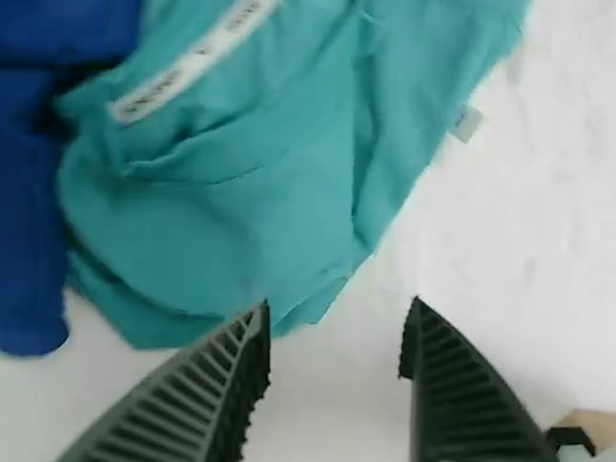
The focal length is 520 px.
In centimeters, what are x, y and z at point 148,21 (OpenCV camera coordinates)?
(-5.5, -7.2, 17.9)

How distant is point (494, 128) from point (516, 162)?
0.054 ft

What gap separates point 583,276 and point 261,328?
15.9 cm

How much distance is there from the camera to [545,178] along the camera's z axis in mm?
214

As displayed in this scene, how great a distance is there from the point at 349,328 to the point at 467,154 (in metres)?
0.094

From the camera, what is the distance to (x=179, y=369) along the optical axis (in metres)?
0.102

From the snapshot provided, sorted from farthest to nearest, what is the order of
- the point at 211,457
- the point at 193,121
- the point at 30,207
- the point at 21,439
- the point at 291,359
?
1. the point at 21,439
2. the point at 291,359
3. the point at 30,207
4. the point at 193,121
5. the point at 211,457

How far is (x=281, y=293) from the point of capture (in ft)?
0.662

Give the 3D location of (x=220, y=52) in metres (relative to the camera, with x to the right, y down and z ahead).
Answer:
(-0.029, -0.059, 0.174)

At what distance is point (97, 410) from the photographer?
0.284 metres

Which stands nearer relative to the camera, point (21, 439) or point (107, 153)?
point (107, 153)

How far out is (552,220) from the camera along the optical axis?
21.7 cm

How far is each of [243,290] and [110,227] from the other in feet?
0.193

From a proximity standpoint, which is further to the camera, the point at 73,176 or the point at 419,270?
the point at 419,270

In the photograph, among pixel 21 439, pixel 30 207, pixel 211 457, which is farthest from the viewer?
pixel 21 439

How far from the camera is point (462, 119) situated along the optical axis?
0.200 meters

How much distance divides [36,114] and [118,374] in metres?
0.139

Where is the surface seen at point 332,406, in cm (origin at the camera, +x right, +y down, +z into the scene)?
(1.2, 8.5, 25.5)

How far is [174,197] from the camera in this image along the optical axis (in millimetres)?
196

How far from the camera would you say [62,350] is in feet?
0.919

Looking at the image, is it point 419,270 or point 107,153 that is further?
point 419,270

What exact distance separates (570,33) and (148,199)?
172mm

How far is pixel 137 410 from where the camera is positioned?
9.1 centimetres
